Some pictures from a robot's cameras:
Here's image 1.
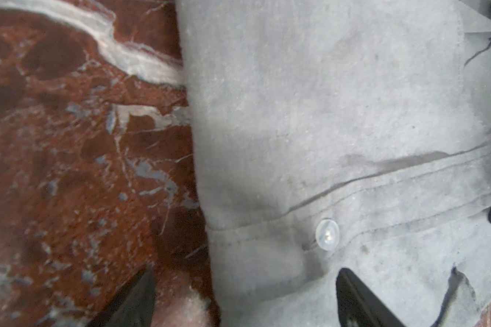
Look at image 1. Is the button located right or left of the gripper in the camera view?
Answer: right
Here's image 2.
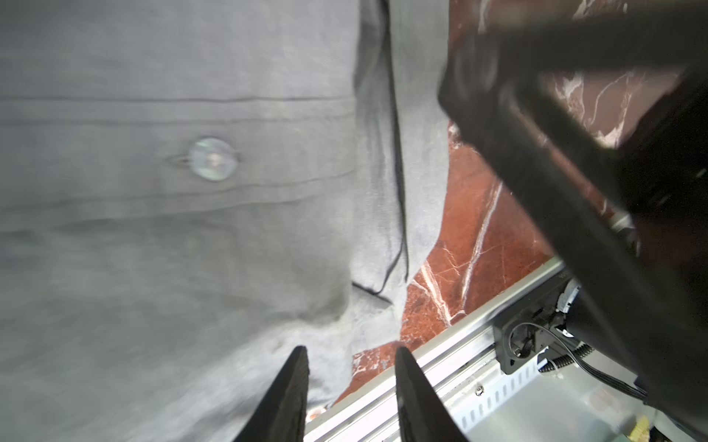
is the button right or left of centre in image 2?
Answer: left
